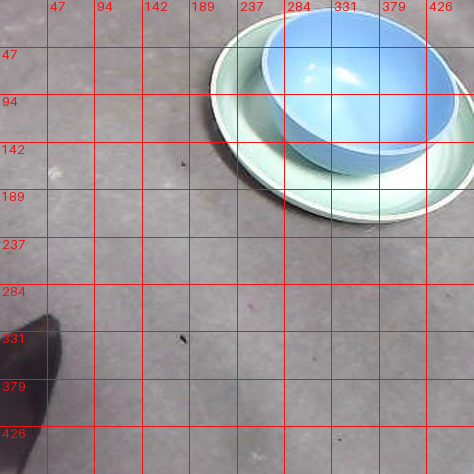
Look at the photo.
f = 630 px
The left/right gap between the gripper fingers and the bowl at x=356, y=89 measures 45 mm to the right.
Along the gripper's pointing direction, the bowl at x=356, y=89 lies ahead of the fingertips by 368 mm.
